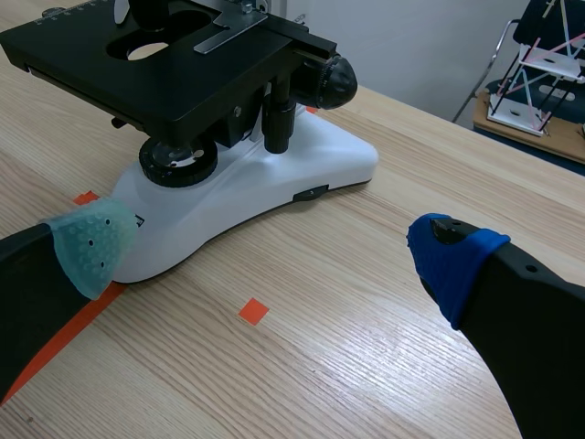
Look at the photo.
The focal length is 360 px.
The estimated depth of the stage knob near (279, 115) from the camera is two hundred eighty-one millimetres.
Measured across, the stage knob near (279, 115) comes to twenty-five millimetres.
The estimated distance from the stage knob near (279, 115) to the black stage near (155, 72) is one hundred five millimetres.
